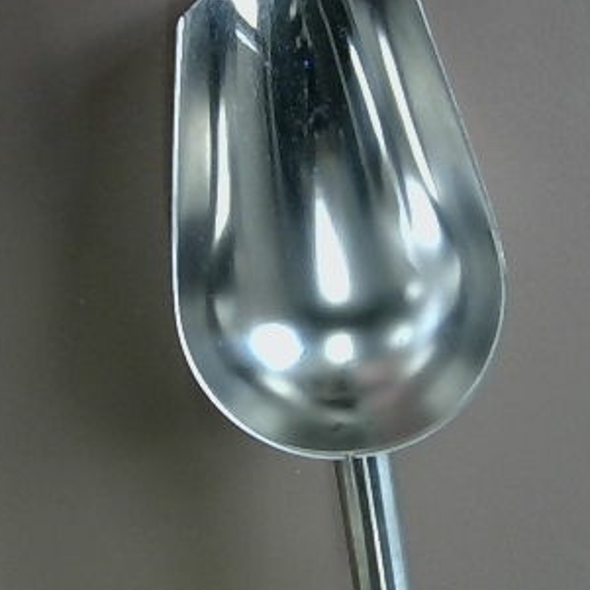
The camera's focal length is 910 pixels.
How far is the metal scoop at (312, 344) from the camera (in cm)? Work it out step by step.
Actual size ≈ 9.2 cm
Edges: (183, 344), (494, 344)
Size in the image = 494 - 183 = 311 px
Distance = focal length · actual size / size in the image = 910 · 9.2 / 311 = 26.9 cm
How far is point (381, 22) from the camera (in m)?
0.27
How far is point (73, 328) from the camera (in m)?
0.31
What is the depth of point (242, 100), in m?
0.27
